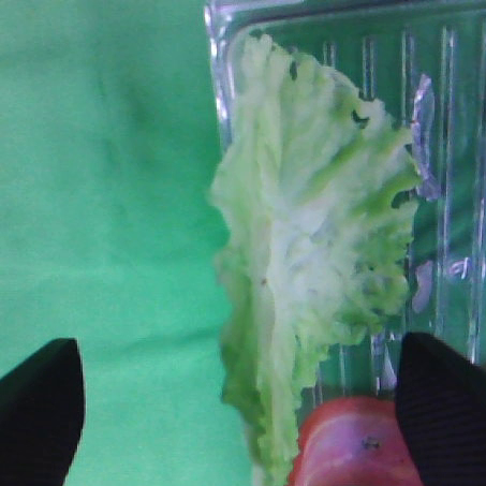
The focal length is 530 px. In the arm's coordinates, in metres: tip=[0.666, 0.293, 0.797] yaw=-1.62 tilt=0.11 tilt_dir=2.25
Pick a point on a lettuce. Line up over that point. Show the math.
Lettuce: at (315, 166)
Going straight down, the gripper lands at: (237, 372)
Offset right in the image ≈ 0.020 m
Offset up in the image ≈ 0.030 m
Image right, in the arm's axes = (cos(yaw), sin(yaw)) = (cos(-1.62), sin(-1.62)) = (-0.049, -0.999)
Image up, in the arm's axes = (-sin(yaw), cos(yaw)) = (0.999, -0.049)
Move = offset right * image right + offset up * image up = 0.020 * (-0.049, -0.999) + 0.030 * (0.999, -0.049) = (0.029, -0.021) m
Goal = tip + move = (0.666, 0.293) + (0.029, -0.021) = (0.695, 0.272) m
Length of the move = sqrt(0.029^2 + (-0.021)^2) = 0.036 m
Lined up before the move (within 0.02 m)? 0.036 >= 0.02, so no
